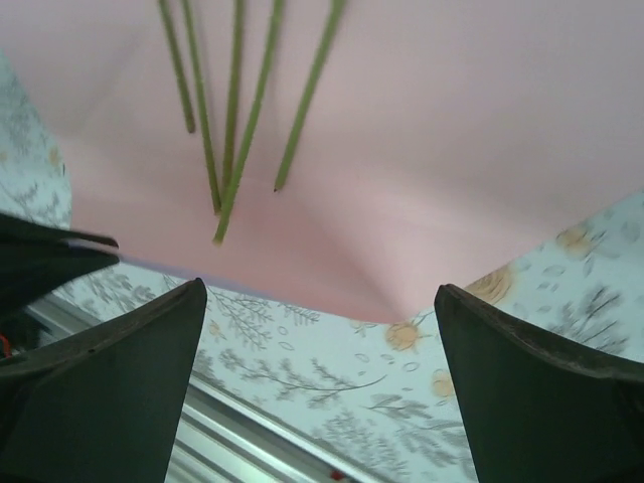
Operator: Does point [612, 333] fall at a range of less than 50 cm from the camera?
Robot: yes
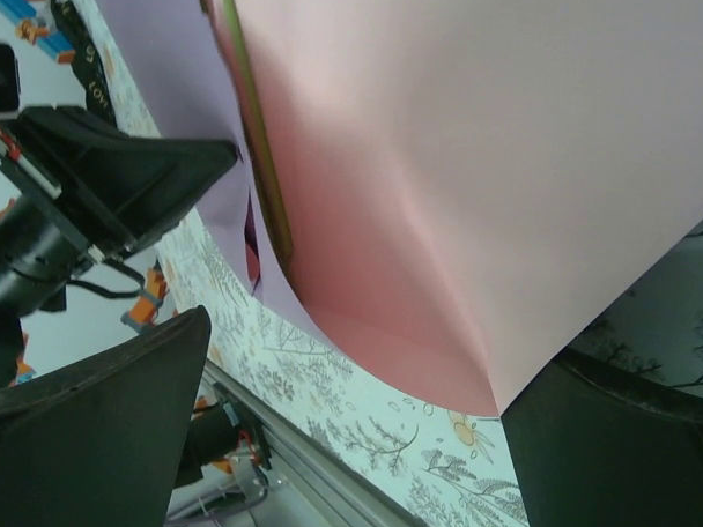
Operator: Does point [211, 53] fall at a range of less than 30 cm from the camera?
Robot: yes
